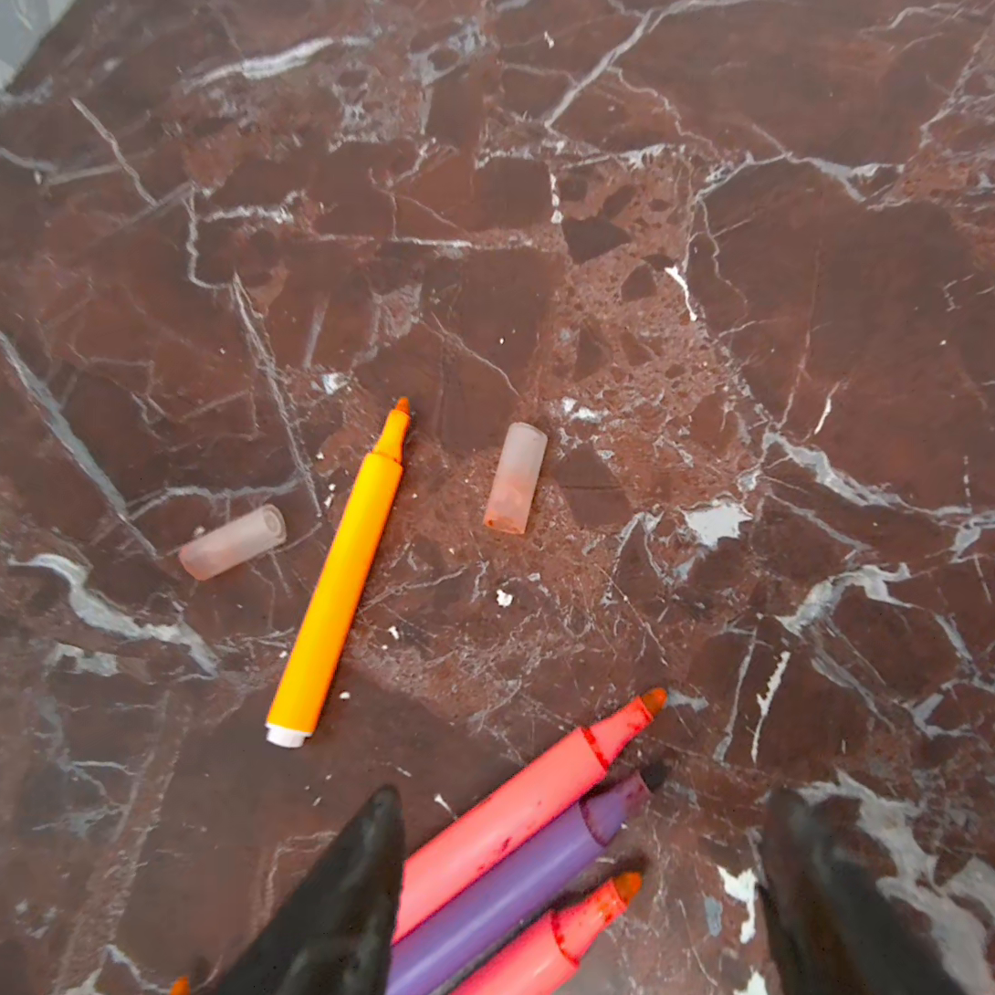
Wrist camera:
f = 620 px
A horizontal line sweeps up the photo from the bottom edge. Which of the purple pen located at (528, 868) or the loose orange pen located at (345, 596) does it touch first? the purple pen
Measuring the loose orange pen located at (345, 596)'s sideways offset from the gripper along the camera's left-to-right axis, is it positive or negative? negative
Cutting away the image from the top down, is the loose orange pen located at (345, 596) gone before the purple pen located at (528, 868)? yes
